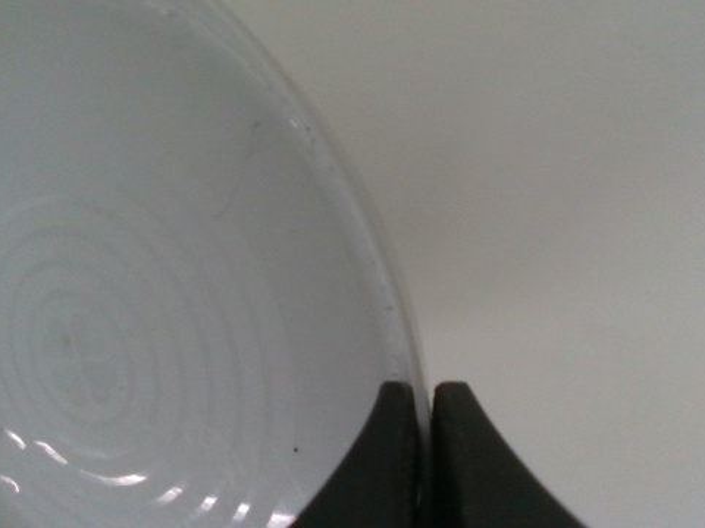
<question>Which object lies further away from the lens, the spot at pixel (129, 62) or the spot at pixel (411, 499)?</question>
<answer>spot at pixel (129, 62)</answer>
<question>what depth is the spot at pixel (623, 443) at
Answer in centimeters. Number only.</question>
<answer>19.4</answer>
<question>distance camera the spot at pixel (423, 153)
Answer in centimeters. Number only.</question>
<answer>20.0</answer>
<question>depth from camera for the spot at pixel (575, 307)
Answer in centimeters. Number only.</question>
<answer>19.3</answer>
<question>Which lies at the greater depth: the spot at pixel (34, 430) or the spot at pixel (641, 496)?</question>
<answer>spot at pixel (641, 496)</answer>
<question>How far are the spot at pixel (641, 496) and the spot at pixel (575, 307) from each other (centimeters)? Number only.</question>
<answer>5.9</answer>
